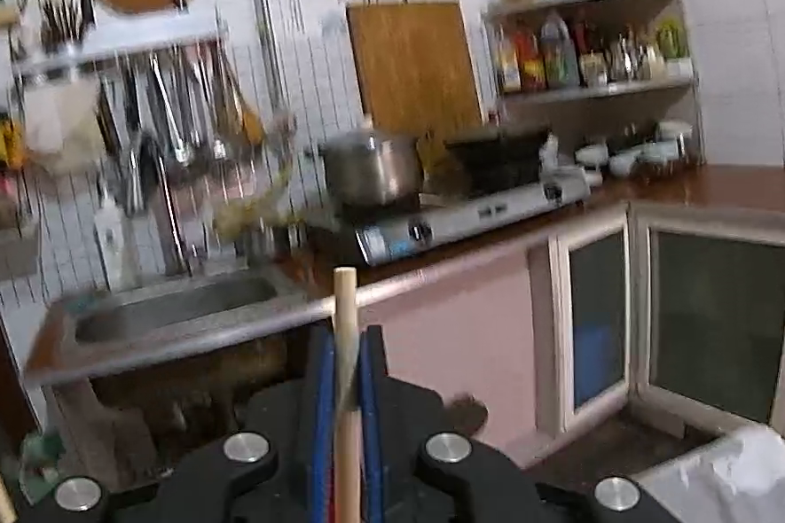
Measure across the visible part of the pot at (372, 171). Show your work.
Real span ≈ 23.1 cm
Edge pixels: (324, 177), (418, 159)
Span in pixels = √((418 − 324)² + (177 − 159)²) = 96 px
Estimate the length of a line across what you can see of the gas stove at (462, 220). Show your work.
Real span ≈ 63.6 cm
Edge pixels: (313, 241), (558, 208)
Span in pixels = √((558 − 313)² + (241 − 208)²) = 247 px
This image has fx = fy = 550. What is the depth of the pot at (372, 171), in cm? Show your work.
Distance from the camera = focal length × real span ÷ span in pixels = 550 × 23.1 ÷ 96 = 132.3 cm
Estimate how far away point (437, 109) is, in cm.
176.3
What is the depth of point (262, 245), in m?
1.457
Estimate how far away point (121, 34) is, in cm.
132.9
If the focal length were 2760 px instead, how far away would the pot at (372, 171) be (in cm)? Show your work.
Distance from the camera = focal length × real span ÷ span in pixels = 2760 × 23.1 ÷ 96 = 664.1 cm
